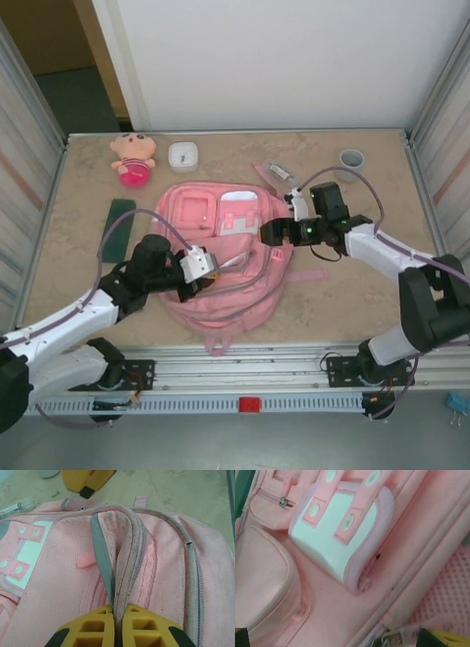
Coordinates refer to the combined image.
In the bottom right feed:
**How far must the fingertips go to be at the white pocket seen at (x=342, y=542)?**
6.5 centimeters

